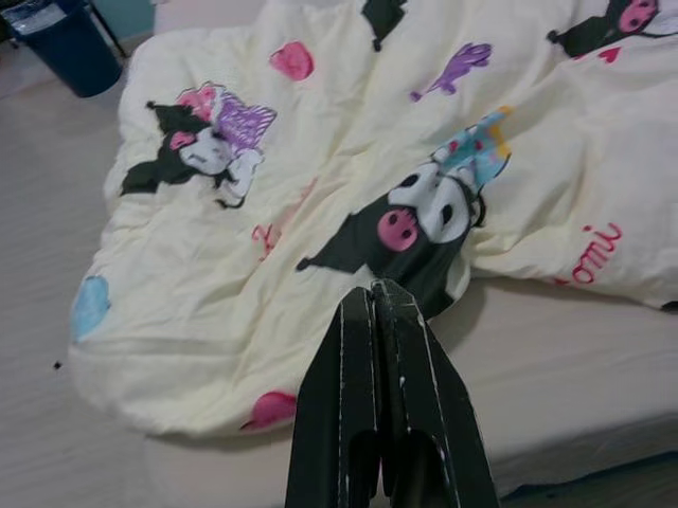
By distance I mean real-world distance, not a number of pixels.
Distance, the point at (642,212) to the point at (620,224)? -> 0.023 meters.
How far are the point at (655,316) and the point at (292,203) from each other? -> 0.398 meters.
From where this photo was taken, how far away is the point at (655,316)? -> 0.427 meters.
quick check: the point at (316,118) or the point at (315,222) closer to cam? -> The point at (315,222).
Okay, the point at (620,224) versus the point at (292,203): which one's closer to the camera? -> The point at (620,224).
What depth would a depth sensor at the camera report for the point at (605,94)? -> 0.512 meters.
How far apart are the point at (605,94) and the point at (315,222) in real space, point to point? -> 0.372 meters.
Where along the depth axis is the point at (642,212), counting from the camera? -> 0.414 meters.
